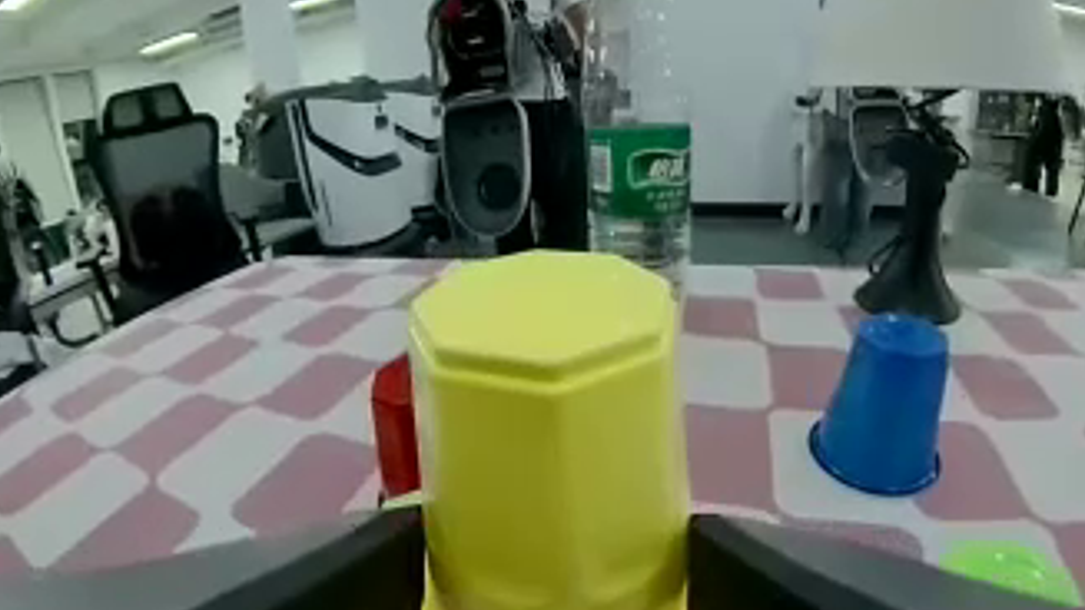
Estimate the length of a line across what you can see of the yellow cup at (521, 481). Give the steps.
True size: about 4.4 cm
Endpoints: (427, 485), (686, 475)
Size in the image = sqrt((686 - 427)^2 + (485 - 475)^2) = 259 px
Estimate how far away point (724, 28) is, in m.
2.650
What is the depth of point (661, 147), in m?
0.359
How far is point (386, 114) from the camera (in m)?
2.410
